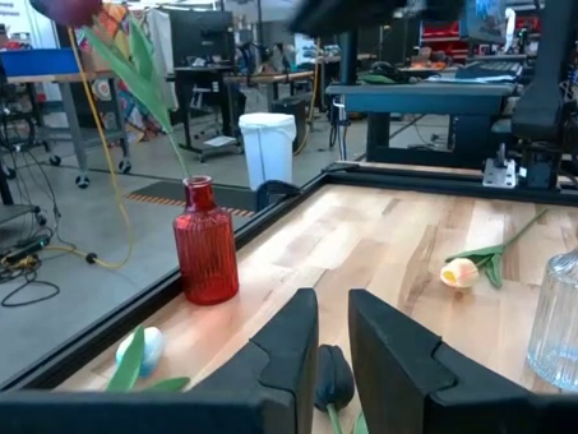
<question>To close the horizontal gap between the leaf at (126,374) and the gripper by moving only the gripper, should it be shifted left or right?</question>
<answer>Left</answer>
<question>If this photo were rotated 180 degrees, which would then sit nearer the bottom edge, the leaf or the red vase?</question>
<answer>The red vase</answer>
